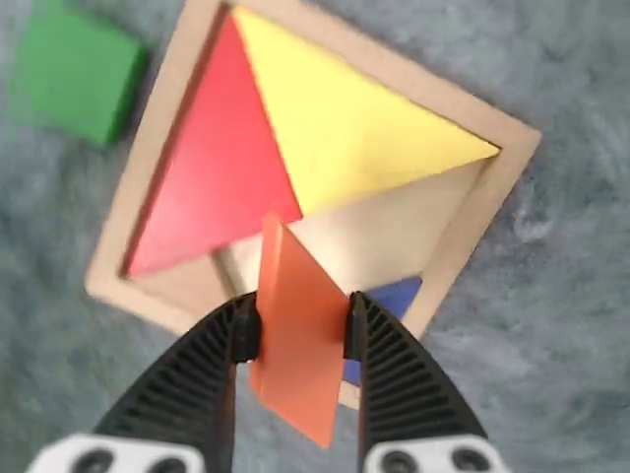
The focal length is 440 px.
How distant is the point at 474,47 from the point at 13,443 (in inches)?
9.69

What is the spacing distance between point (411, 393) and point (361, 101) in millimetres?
96

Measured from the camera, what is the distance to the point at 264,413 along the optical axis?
186 millimetres

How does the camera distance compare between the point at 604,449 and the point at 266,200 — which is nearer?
the point at 266,200

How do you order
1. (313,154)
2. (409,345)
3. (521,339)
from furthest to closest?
(521,339), (313,154), (409,345)

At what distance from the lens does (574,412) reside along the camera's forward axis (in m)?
0.179

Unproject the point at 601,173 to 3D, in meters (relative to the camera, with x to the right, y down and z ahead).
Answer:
(0.096, -0.022, 0.155)

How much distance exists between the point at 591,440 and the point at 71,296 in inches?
8.57

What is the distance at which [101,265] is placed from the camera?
0.162m

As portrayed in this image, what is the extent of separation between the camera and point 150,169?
15.2 cm

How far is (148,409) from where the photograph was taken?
0.084m

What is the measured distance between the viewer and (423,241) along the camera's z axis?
0.162 meters

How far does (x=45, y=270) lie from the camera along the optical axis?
17.3 cm

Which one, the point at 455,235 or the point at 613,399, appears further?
the point at 613,399

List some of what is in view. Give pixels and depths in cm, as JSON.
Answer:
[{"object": "square wooden tray", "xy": [517, 145], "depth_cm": 14.6}]

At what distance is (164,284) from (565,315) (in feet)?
0.496

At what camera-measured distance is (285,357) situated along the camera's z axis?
4.65 inches

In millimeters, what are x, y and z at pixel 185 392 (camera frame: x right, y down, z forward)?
(-28, 31, 88)
